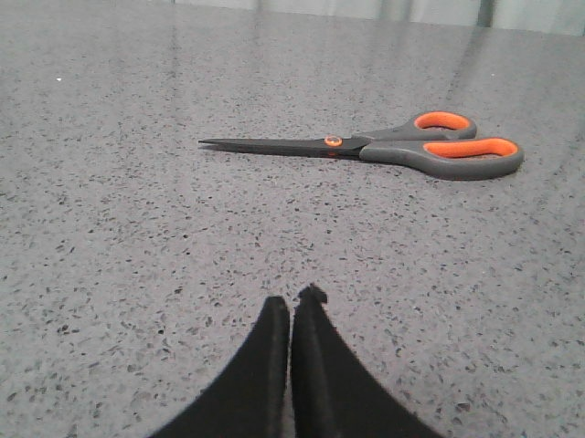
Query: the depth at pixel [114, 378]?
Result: About 146 millimetres from the camera.
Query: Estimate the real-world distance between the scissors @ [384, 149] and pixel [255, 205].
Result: That's roughly 93 millimetres.
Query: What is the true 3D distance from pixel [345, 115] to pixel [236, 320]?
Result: Close to 206 millimetres.
